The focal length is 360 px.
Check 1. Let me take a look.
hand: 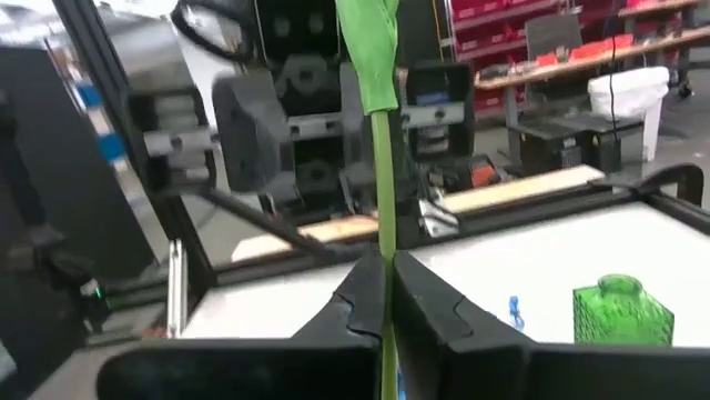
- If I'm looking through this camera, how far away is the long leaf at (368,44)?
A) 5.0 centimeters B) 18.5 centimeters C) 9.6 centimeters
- C)
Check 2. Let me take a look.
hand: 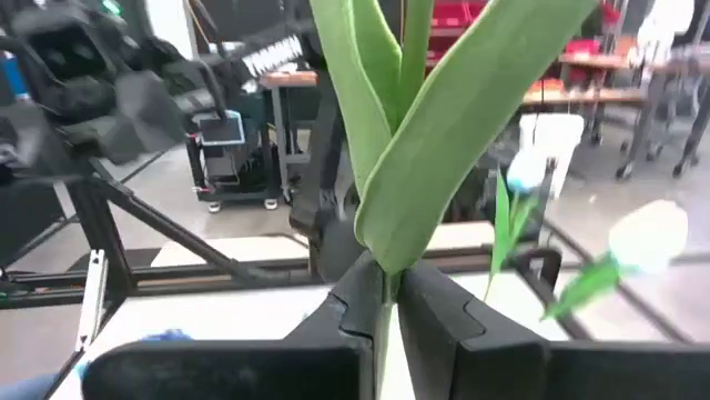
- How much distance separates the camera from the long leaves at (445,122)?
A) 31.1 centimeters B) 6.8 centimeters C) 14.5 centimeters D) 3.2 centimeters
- B)
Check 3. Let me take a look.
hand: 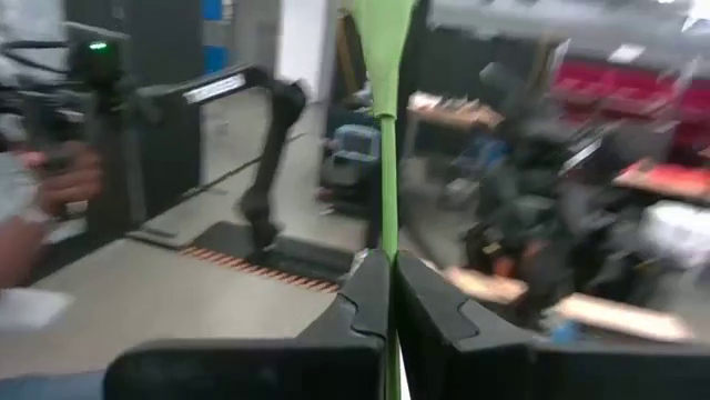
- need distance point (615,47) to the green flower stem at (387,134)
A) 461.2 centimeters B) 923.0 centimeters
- A)
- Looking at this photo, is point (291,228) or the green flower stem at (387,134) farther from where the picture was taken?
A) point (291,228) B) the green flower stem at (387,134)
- A)
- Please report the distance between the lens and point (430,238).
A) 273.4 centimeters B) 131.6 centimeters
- A)
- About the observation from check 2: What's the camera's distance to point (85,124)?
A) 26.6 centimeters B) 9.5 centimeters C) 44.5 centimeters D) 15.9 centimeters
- A)
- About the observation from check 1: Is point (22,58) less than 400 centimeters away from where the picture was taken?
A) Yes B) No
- A)
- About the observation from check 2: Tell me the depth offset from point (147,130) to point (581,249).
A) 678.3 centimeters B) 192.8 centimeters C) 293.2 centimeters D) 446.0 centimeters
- B)
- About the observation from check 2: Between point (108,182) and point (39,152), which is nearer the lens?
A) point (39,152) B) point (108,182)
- A)
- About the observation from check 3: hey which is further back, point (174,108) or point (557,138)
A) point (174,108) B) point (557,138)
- A)
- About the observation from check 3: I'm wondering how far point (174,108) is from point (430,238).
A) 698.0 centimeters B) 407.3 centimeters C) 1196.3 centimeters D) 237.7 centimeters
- D)
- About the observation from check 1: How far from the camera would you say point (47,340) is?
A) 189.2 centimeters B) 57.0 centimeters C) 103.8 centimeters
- A)
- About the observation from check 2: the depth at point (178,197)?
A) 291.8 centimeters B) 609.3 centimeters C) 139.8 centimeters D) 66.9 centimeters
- A)
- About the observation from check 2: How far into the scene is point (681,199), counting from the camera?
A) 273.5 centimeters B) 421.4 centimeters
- A)
